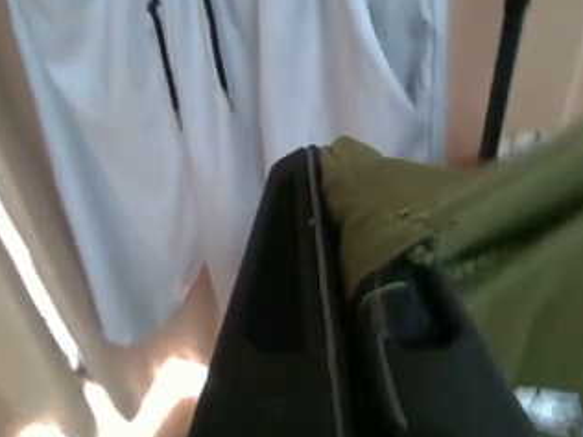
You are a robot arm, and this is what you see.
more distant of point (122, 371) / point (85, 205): Point (122, 371).
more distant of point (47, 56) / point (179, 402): Point (179, 402).
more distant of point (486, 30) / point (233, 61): Point (486, 30).
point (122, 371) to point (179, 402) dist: 16.8 cm.
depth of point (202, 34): 40.1 cm.
